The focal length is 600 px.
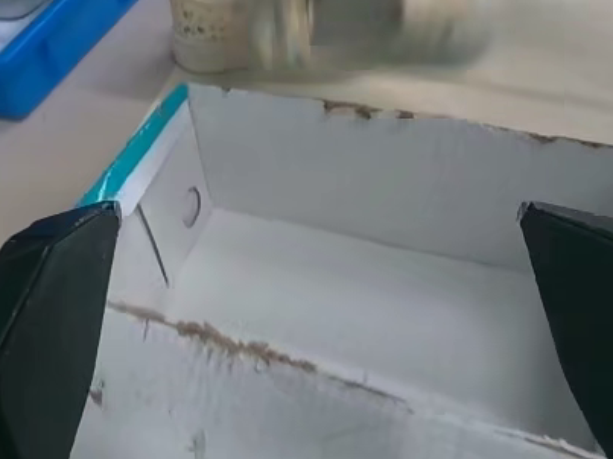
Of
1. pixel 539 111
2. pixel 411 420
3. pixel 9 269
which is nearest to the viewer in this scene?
pixel 9 269

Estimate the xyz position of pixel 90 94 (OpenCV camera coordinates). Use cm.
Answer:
(-16.2, -10.1, 43.6)

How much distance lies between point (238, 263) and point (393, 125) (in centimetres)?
10.8

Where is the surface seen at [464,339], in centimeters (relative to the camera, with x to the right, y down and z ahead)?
(7.1, 5.0, 27.8)

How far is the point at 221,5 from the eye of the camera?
414 mm

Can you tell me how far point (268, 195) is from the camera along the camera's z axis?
0.314 metres

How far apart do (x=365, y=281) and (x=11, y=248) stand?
23.8cm

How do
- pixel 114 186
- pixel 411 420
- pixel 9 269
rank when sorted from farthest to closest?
pixel 114 186
pixel 411 420
pixel 9 269

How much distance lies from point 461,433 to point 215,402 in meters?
0.071

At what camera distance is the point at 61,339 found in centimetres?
7.4

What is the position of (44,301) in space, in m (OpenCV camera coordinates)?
(-0.031, 0.009, 0.069)

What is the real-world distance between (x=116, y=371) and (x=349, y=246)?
155 mm

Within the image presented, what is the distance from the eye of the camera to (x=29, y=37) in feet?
1.292

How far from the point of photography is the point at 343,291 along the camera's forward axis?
0.299 meters

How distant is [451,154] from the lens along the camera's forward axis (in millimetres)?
265

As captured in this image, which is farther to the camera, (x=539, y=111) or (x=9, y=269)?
(x=539, y=111)

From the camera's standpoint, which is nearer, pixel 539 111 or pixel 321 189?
pixel 321 189

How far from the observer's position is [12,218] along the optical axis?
35.5 cm

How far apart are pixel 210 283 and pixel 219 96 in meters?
0.095

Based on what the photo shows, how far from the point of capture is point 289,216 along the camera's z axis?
322 millimetres

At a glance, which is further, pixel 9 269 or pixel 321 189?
pixel 321 189

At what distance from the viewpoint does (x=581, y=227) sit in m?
0.085

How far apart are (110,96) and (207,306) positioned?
0.706ft
